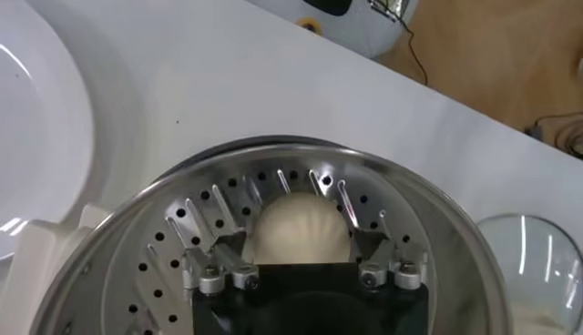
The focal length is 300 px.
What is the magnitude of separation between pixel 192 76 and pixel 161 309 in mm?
252

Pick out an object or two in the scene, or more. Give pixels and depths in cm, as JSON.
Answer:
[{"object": "perforated tray", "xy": [156, 274], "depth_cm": 23.5}]

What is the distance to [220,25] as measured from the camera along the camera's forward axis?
0.349m

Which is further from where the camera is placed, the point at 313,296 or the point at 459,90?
the point at 459,90

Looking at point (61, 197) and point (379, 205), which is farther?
point (61, 197)

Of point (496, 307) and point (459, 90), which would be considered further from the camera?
point (459, 90)

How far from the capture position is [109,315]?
22.9cm

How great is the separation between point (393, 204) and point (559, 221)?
15.88 inches

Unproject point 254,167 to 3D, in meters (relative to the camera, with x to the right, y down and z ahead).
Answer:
(-0.030, -0.004, 0.231)

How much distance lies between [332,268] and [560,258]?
515mm

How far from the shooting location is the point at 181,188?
0.225 m

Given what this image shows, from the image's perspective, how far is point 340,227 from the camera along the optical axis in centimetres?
22.9

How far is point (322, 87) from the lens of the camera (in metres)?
0.378

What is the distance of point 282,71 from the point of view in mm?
368

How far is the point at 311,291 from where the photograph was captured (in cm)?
14.2

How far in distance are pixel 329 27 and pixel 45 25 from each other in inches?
27.54

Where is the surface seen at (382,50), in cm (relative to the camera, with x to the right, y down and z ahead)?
(26.7, -36.8, 90.1)

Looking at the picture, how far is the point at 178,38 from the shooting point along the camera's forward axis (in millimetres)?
345
